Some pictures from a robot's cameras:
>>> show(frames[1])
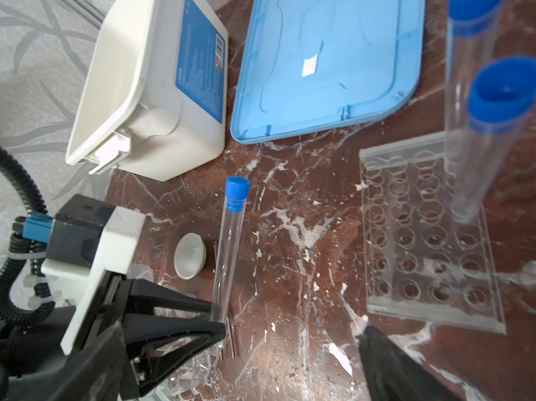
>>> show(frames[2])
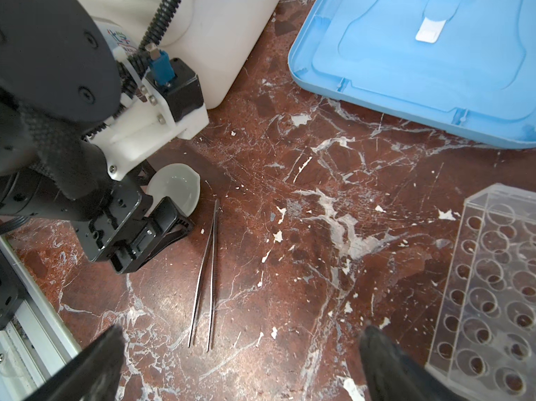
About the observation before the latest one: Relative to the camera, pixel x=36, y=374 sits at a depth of 137 millimeters.
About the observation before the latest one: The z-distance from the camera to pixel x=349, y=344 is 229 millimeters.
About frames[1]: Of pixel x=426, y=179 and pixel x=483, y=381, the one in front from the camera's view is pixel x=483, y=381.
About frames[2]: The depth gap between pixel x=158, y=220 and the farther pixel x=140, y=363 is 43 millimeters.
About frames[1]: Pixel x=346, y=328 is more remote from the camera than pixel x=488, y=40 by 128 millimeters.
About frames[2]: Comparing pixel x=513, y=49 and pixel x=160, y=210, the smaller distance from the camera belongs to pixel x=160, y=210.
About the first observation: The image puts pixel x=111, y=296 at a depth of 175 millimeters.
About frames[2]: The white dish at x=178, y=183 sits 252 millimeters from the camera.
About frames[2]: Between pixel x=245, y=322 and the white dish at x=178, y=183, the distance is 152 millimeters.
